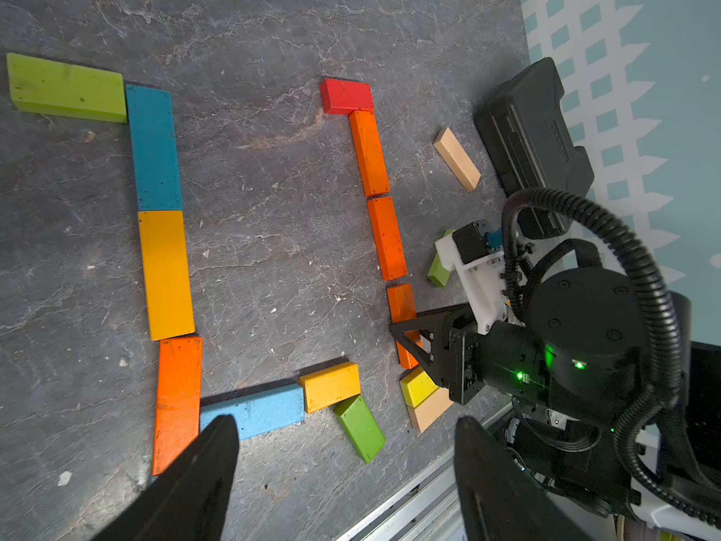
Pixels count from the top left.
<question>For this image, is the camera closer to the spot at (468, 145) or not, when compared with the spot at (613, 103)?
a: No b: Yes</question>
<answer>b</answer>
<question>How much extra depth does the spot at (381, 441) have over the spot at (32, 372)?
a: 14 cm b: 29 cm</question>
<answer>a</answer>
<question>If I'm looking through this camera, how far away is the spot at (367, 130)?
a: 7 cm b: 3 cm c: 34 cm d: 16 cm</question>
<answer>c</answer>
